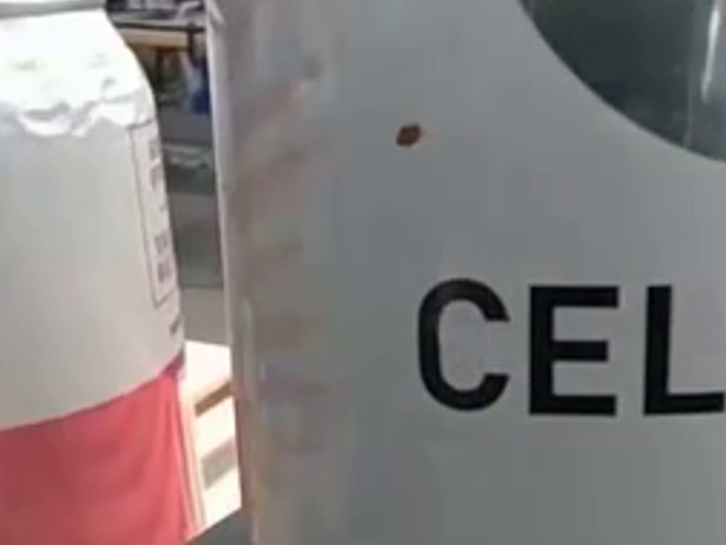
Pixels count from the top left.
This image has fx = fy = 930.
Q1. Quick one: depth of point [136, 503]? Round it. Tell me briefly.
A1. About 7 inches from the camera.

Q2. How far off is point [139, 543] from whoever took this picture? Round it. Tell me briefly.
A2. I'd estimate 7 inches.

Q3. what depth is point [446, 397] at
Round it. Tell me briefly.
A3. I'd estimate 2 inches.

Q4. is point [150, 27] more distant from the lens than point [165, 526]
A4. Yes

